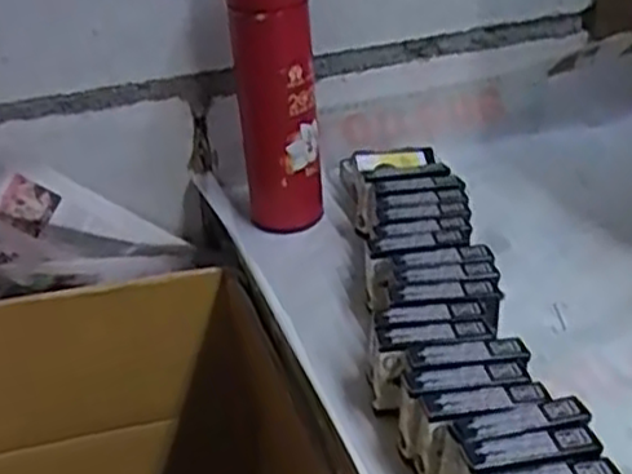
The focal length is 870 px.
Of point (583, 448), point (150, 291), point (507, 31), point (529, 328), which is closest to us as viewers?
point (583, 448)

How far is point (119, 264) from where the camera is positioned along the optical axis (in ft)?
2.493

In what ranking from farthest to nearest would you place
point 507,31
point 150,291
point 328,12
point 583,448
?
point 507,31 > point 328,12 > point 150,291 > point 583,448

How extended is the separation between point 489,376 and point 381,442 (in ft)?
0.262

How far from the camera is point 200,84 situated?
0.790 metres

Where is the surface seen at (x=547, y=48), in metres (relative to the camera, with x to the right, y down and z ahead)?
(0.237, -0.193, 0.893)

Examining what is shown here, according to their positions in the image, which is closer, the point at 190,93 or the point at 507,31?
the point at 190,93

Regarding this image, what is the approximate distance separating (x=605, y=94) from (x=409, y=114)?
0.738 feet

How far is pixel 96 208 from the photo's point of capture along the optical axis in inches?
29.88

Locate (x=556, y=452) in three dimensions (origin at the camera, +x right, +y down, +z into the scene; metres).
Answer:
(0.125, 0.112, 0.456)

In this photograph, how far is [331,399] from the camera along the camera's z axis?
59.1cm

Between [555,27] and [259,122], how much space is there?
13.34 inches

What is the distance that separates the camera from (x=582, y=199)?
0.787 meters

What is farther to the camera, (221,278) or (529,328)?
(221,278)

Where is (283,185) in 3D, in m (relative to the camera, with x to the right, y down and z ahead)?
(-0.028, -0.045, 0.748)

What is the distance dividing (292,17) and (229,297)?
25.8 centimetres

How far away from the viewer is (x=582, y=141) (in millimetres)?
886

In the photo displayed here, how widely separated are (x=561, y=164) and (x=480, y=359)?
37.9cm

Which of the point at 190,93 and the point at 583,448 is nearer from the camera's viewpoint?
the point at 583,448

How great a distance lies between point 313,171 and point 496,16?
0.273m

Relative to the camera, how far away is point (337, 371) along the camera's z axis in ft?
1.978

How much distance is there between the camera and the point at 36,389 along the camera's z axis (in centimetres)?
74.4

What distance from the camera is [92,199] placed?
2.482 feet
